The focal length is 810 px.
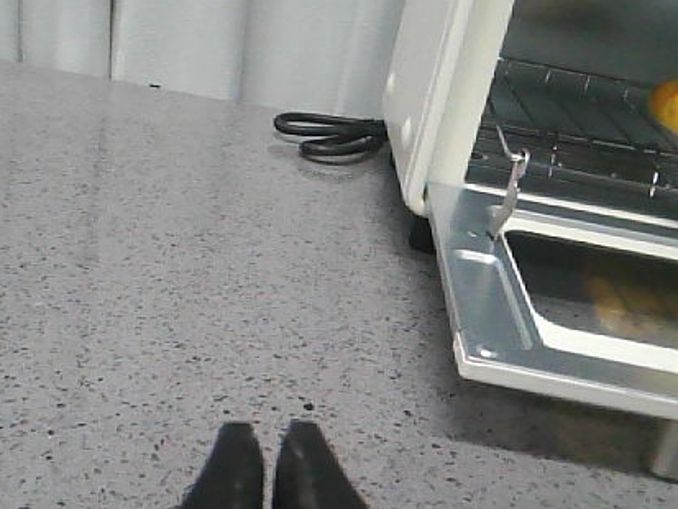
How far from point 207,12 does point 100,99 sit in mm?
111

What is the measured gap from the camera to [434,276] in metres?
0.408

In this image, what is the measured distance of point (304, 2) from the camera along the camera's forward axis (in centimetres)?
63.0

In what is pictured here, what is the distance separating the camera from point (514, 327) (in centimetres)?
28.9

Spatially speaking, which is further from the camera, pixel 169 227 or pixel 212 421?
pixel 169 227

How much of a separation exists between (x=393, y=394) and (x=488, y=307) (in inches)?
1.85

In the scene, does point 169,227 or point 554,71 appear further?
point 554,71

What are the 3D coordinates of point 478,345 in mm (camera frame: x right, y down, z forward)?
(46, 30, 274)

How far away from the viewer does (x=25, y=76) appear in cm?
59.7

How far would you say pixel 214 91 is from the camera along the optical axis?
64.7cm

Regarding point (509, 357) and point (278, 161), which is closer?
point (509, 357)

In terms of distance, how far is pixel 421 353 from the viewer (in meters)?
0.334

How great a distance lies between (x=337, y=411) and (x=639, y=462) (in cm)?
10.7

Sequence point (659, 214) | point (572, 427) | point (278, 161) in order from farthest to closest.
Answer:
point (278, 161)
point (659, 214)
point (572, 427)

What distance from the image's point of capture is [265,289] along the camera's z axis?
359 mm

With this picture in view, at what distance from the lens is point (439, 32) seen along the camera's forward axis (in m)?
0.398

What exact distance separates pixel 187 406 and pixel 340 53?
0.435 metres

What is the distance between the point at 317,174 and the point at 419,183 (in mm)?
129

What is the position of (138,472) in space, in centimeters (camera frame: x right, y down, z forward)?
(-5.9, 6.4, 23.6)

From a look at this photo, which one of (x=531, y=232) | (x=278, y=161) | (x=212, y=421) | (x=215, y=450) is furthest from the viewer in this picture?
(x=278, y=161)

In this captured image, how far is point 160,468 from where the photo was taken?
23.9 cm

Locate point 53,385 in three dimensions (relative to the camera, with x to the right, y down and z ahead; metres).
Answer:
(-0.095, 0.044, 0.265)

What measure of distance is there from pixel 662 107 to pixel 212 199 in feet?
0.786
